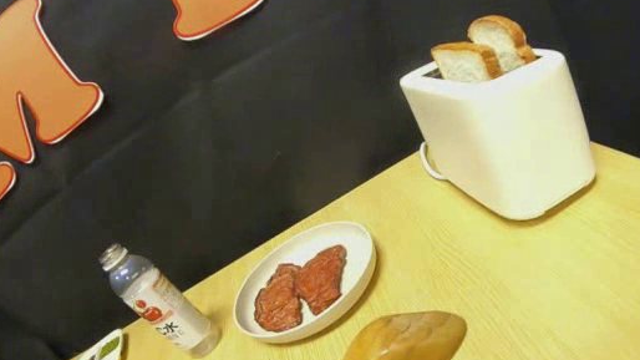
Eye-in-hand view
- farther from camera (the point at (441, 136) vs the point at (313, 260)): point at (313, 260)
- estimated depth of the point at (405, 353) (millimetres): 103
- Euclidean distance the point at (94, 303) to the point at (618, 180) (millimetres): 936
